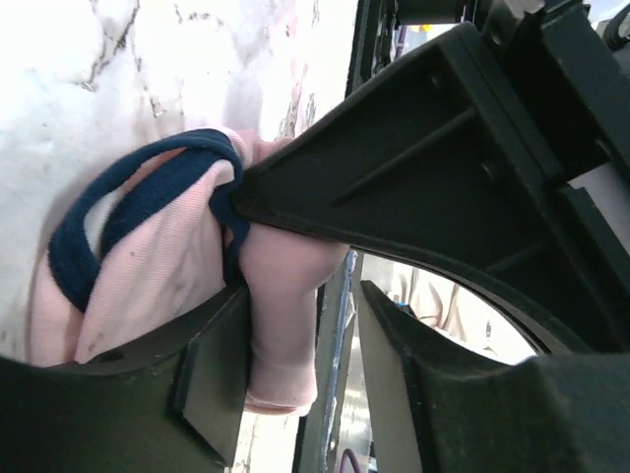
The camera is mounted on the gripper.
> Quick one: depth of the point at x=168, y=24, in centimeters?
9.9
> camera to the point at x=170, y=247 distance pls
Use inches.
3.6
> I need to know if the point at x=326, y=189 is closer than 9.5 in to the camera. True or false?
True
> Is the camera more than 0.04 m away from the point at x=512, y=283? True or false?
True
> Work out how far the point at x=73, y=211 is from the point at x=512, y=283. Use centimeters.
10.4
